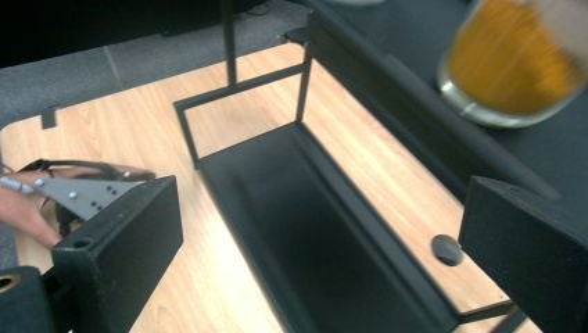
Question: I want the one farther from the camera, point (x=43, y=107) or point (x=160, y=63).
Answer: point (x=160, y=63)

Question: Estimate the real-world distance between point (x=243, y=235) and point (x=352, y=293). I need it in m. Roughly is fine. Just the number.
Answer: 0.16

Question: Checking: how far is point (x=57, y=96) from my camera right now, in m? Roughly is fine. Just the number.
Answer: 1.35

